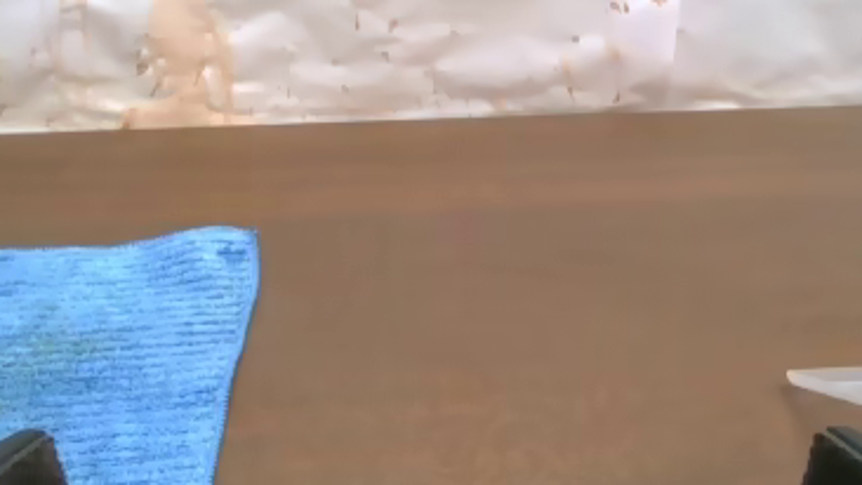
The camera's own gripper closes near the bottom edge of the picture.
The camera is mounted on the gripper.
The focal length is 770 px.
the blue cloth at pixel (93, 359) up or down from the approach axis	down
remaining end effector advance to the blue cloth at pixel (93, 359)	20.7 cm
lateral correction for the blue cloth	left
